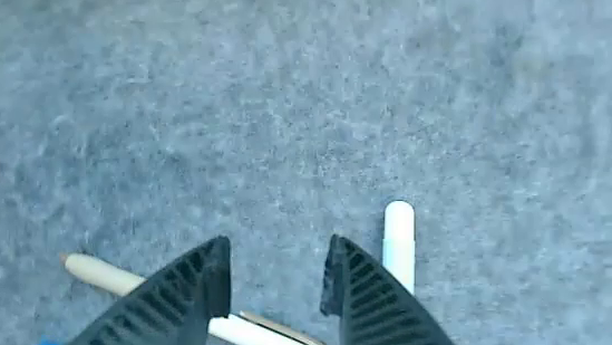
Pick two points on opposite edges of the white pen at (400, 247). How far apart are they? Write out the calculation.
Physical size ≈ 1.3 cm
Edge pixels: (381, 247), (415, 247)
Apparent size = 415 − 381 = 34 px
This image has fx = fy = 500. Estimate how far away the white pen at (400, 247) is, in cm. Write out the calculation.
Distance = focal length × physical size ÷ apparent size = 500 × 1.3 ÷ 34 = 19.1 cm
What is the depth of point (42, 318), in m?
0.238
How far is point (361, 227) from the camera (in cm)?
20.7
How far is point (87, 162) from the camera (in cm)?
23.4
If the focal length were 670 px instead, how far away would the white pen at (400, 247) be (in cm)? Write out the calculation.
Distance = focal length × physical size ÷ apparent size = 670 × 1.3 ÷ 34 = 25.6 cm
